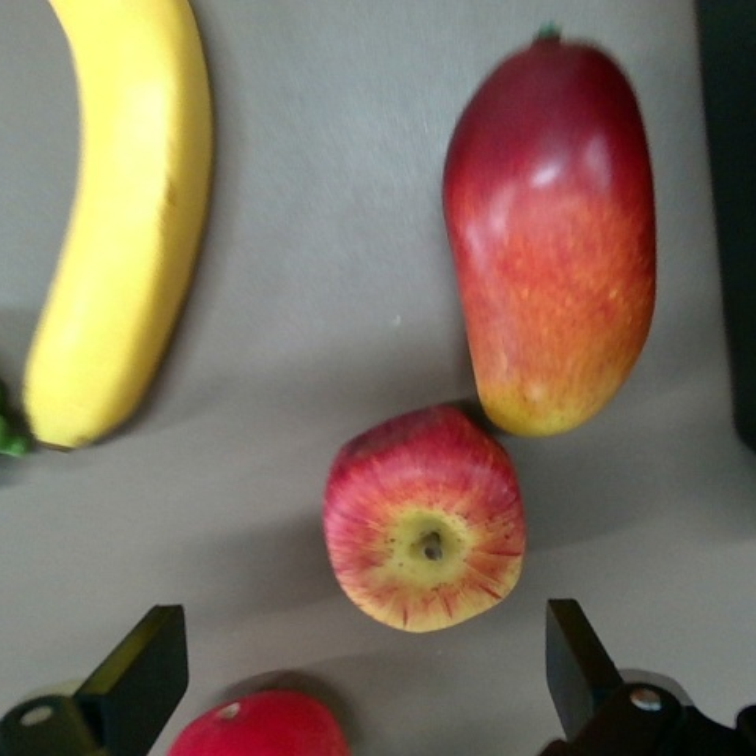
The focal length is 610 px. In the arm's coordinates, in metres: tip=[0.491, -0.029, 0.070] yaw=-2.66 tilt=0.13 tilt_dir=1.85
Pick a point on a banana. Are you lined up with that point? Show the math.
Banana: pixel (145, 156)
Where the gripper would land: (375, 575)
Error right in the picture ≈ -0.068 m
Error up in the picture ≈ 0.126 m
Picture right, in the arm's axes = (cos(yaw), sin(yaw)) = (cos(-2.66), sin(-2.66)) = (-0.886, -0.463)
Picture up, in the arm's axes = (-sin(yaw), cos(yaw)) = (0.463, -0.886)
Move = error right · picture right + error up · picture up = -0.068 · (-0.886, -0.463) + 0.126 · (0.463, -0.886) = (0.119, -0.080) m
New position = tip + move = (0.491, -0.029) + (0.119, -0.080) = (0.610, -0.109) m
Length of the move = √(0.119² + (-0.080)²) = 0.143 m
Lined up (within 0.02 m)? 0.143 ≥ 0.02, so no
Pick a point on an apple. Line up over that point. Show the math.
Apple: pixel (422, 503)
Where the gripper would land: (375, 575)
Error right in the picture ≈ 0.015 m
Error up in the picture ≈ 0.022 m
Picture right, in the arm's axes = (cos(yaw), sin(yaw)) = (cos(-2.66), sin(-2.66)) = (-0.886, -0.463)
Picture up, in the arm's axes = (-sin(yaw), cos(yaw)) = (0.463, -0.886)
Move = error right · picture right + error up · picture up = 0.015 · (-0.886, -0.463) + 0.022 · (0.463, -0.886) = (-0.003, -0.026) m
New position = tip + move = (0.491, -0.029) + (-0.003, -0.026) = (0.488, -0.055) m
Length of the move = √((-0.003)² + (-0.026)²) = 0.026 m
Lined up before the move (within 0.02 m)? 0.026 ≥ 0.02, so no
